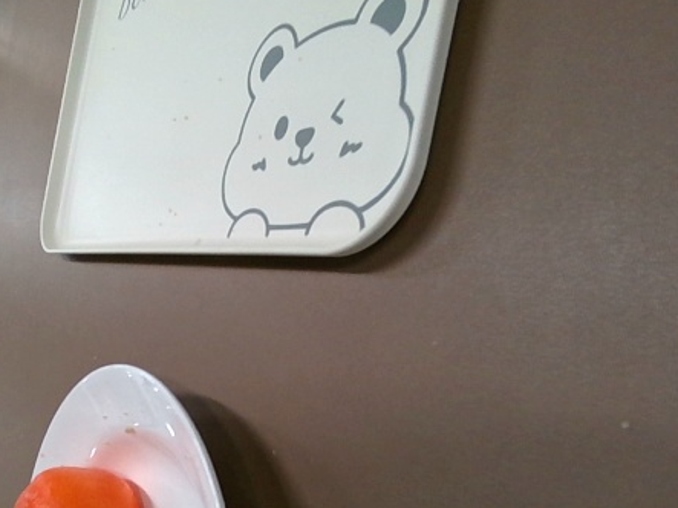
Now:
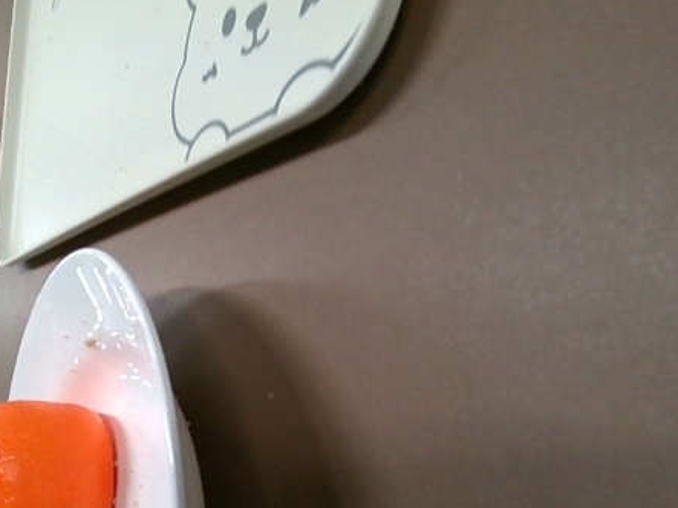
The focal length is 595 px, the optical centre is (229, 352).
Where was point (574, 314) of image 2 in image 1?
[489, 472]
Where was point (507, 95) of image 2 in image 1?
[477, 297]
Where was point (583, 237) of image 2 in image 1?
[504, 423]
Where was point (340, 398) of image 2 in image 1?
[325, 473]
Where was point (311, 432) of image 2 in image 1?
[300, 491]
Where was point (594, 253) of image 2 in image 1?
[509, 436]
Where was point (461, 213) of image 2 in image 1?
[431, 371]
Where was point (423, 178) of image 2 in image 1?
[410, 332]
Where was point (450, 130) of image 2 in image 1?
[435, 305]
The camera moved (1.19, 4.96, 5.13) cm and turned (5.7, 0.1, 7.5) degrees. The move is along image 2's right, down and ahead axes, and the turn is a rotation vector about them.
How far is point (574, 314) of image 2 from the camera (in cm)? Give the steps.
In image 1: (489, 472)
Lens distortion: small
Corrected for the turn = (489, 472) rotated by (-5.7, -0.1, -7.5) degrees = (511, 499)
Parallax in y = 499 - 314 = 185 px
Pixels from centre = 499 - 352 = 147 px
Depth = (focal length · move down - pixels from centre · move ahead) / parallax = (595 · 4.96 - 147 · 5.13) / 185 = (2951.2 - 754.11) / 185 = 2197.09 / 185 = 11.9 cm
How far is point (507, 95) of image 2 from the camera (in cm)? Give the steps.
In image 1: (477, 297)
Lens distortion: small
Corrected for the turn = (477, 297) rotated by (-5.7, -0.1, -7.5) degrees = (469, 325)
Parallax in y = 325 - 95 = 230 px
Pixels from centre = 325 - 352 = -27 px
Depth = (focal length · move down - pixels from centre · move ahead) / parallax = (595 · 4.96 - (-27) · 5.13) / 230 = (2951.2 - (-138.51)) / 230 = 3089.71 / 230 = 13.4 cm
